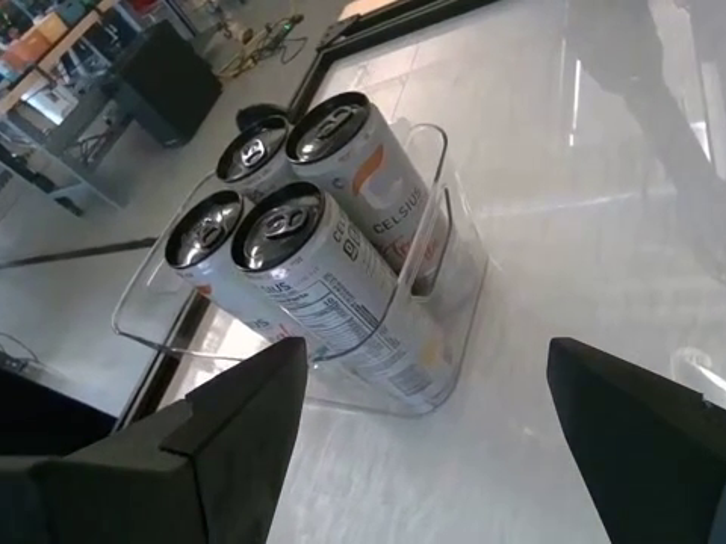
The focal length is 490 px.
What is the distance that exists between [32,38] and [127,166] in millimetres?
1035

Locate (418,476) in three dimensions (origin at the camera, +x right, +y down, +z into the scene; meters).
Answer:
(0.034, 0.124, 0.294)

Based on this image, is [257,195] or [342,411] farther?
[342,411]

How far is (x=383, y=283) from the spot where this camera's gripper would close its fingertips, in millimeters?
142

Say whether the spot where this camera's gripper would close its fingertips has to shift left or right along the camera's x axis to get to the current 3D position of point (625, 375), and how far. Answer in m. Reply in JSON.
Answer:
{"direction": "right", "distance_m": 0.029}

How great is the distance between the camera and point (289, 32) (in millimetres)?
3830

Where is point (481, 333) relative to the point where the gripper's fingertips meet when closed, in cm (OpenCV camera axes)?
(6.5, 2.2, 22.0)

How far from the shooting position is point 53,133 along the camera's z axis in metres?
3.396

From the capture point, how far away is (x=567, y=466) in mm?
253

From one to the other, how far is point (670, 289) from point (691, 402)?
24.4cm

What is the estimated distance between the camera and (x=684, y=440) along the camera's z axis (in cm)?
6.3

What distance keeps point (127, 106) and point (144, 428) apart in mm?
3922

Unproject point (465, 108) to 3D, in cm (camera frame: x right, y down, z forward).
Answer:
(10.3, -16.5, 48.8)

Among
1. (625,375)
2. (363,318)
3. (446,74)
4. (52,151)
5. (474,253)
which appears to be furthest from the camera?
(52,151)

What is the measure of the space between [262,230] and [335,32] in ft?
2.034

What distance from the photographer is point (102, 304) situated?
284.7 centimetres

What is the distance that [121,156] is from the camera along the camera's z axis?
4173mm

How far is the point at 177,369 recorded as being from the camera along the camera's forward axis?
1.602 feet

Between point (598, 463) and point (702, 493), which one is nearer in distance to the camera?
point (702, 493)

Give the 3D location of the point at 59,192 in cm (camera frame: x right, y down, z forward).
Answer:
(-227.1, -59.5, 378.6)

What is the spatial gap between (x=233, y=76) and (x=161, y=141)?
2.561 ft

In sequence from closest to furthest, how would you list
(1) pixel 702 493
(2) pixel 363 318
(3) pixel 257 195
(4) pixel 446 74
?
(1) pixel 702 493, (2) pixel 363 318, (3) pixel 257 195, (4) pixel 446 74

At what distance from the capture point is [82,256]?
3.428 m

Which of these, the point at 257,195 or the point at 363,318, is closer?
the point at 363,318

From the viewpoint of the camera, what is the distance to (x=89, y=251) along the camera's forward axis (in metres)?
3.423

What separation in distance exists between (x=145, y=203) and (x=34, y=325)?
102.4cm

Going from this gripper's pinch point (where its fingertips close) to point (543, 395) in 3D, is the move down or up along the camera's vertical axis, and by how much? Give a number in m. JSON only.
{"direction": "down", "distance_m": 0.053}
